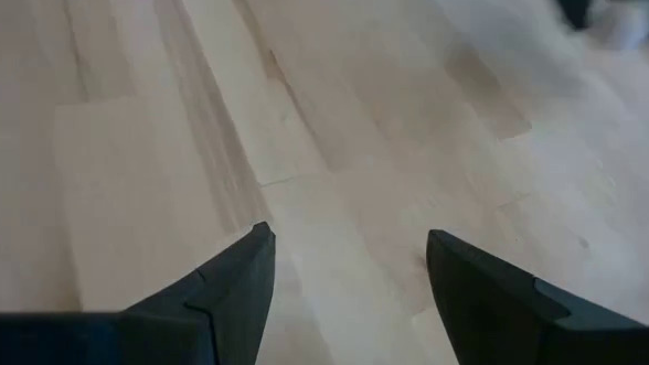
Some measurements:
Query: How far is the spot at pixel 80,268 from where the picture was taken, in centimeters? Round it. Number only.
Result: 16
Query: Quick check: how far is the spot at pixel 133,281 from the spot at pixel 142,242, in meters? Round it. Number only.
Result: 0.02
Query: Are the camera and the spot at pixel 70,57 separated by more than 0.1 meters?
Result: Yep.
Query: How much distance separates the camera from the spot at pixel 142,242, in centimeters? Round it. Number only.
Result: 17
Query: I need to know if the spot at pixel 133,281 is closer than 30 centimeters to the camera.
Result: Yep.
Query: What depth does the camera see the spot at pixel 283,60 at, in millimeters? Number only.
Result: 254
